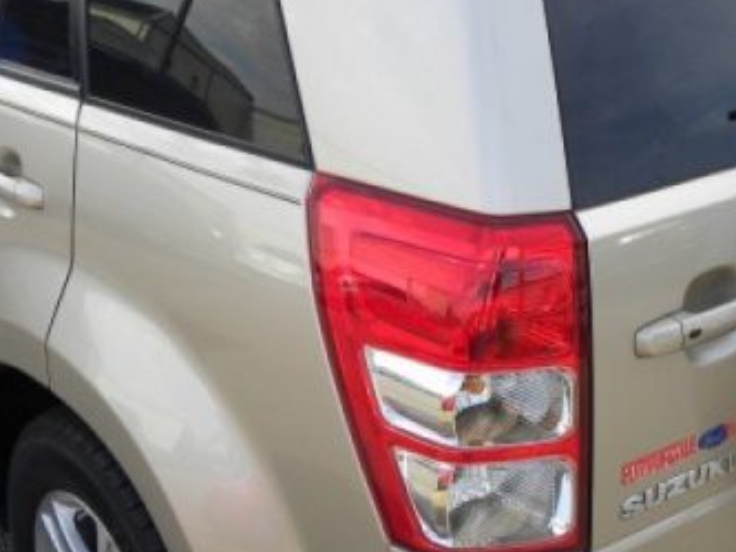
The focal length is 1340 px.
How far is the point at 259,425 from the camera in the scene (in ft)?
6.08

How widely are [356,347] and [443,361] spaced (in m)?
0.12

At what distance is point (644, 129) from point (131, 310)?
0.82 metres

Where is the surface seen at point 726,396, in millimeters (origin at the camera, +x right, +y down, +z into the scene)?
(493, 166, 1844)

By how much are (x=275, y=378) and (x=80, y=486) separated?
638 mm

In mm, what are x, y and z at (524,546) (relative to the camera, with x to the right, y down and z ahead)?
(201, 347, 1710)

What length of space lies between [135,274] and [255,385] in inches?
12.2

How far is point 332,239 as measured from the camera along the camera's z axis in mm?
1731

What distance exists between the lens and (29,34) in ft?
7.87

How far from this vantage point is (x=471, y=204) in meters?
1.63

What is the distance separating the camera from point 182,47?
2.03 metres

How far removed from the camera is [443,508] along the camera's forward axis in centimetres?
169

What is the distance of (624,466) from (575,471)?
0.27ft

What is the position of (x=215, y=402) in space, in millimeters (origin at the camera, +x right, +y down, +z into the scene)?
(-218, 182, 1916)

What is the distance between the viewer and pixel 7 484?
2646mm

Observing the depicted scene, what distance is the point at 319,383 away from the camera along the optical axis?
5.76ft

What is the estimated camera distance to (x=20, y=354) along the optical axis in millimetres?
2333
